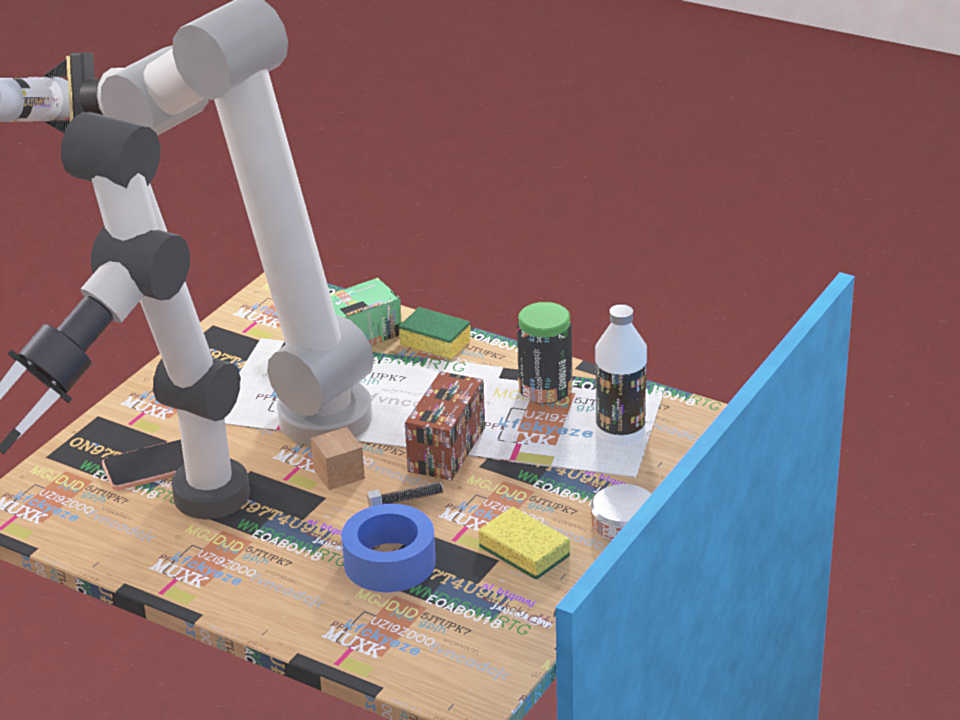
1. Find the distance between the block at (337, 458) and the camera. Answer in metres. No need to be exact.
2.7
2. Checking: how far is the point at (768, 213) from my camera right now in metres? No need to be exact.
4.9
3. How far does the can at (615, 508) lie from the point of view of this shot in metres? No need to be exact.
2.6
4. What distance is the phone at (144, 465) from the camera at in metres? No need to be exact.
2.7
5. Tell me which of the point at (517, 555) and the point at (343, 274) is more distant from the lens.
point at (343, 274)
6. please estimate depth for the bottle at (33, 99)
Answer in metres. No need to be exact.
2.8
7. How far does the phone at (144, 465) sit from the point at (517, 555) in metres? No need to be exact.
0.5
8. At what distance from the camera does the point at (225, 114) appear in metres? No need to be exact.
2.6
